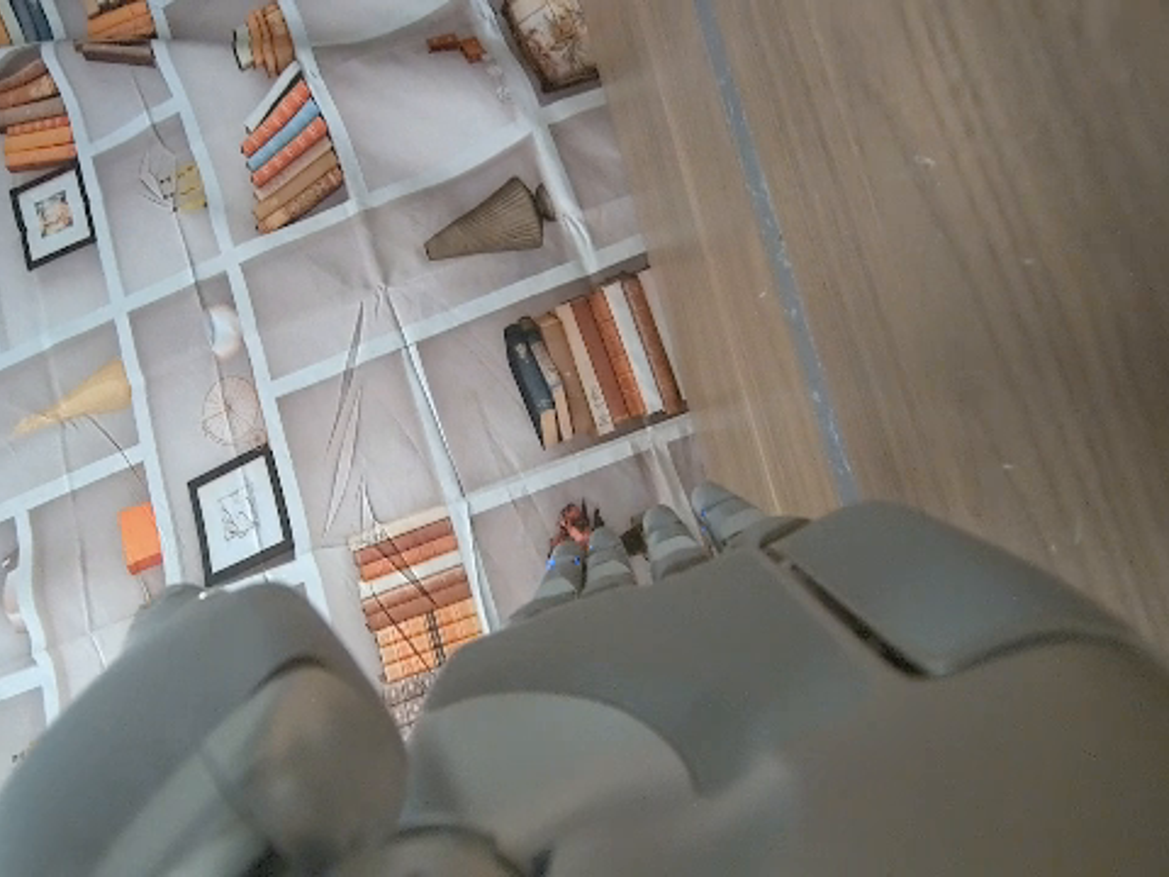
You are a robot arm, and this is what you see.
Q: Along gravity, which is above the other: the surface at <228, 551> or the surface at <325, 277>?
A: surface at <228, 551>
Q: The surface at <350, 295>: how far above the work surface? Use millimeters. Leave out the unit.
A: 301
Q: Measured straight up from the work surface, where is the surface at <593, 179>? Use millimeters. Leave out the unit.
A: 32
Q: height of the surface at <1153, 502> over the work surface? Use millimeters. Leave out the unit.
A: 0
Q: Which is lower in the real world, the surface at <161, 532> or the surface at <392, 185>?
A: surface at <392, 185>
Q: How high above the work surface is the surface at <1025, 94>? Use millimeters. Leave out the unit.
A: 0
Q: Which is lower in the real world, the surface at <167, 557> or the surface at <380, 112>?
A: surface at <380, 112>
